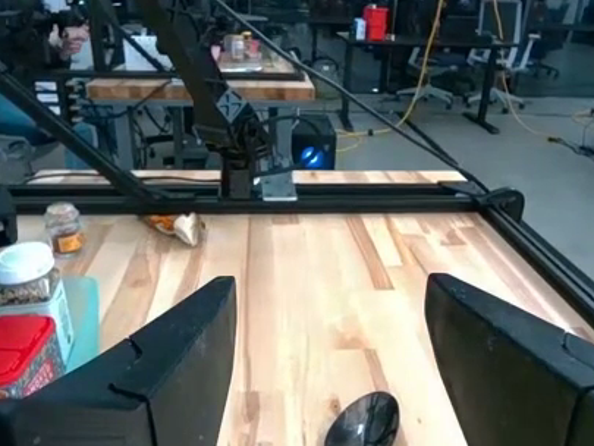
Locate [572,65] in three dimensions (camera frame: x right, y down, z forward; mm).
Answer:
(2715, -1552, 4662)

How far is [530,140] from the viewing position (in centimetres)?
418.2

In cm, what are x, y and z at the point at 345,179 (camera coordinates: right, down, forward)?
(8.3, -7.5, 82.6)

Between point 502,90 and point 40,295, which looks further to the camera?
point 502,90

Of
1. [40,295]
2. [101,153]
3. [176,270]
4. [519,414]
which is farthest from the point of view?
[101,153]

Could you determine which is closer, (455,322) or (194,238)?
(455,322)

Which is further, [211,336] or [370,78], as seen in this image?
[370,78]

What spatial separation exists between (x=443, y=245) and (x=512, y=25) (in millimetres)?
4368

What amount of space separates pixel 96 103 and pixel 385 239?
1440 mm

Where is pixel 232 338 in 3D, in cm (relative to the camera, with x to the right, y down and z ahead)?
(-1.3, 2.4, 9.9)

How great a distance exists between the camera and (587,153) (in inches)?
148.38

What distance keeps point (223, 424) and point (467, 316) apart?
330mm

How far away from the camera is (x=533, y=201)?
9.730ft

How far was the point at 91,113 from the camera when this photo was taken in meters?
1.821

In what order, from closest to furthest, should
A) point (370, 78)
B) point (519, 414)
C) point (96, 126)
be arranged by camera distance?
point (519, 414) → point (96, 126) → point (370, 78)

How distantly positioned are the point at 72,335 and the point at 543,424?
0.379m

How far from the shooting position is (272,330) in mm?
477

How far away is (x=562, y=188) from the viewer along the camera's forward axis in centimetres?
315.8

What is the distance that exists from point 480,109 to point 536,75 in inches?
30.49

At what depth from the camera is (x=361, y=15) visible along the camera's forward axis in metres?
4.142

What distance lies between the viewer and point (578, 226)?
8.727 feet

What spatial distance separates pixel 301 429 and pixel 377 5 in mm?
4370

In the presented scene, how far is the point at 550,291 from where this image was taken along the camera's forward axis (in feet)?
1.811
